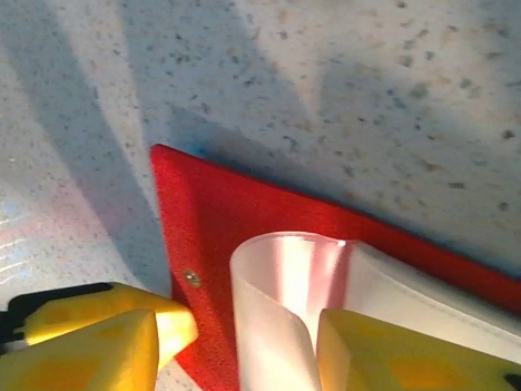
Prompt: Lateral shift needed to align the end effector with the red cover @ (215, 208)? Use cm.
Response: 0.7 cm left.

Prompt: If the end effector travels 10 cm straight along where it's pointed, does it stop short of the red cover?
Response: No.

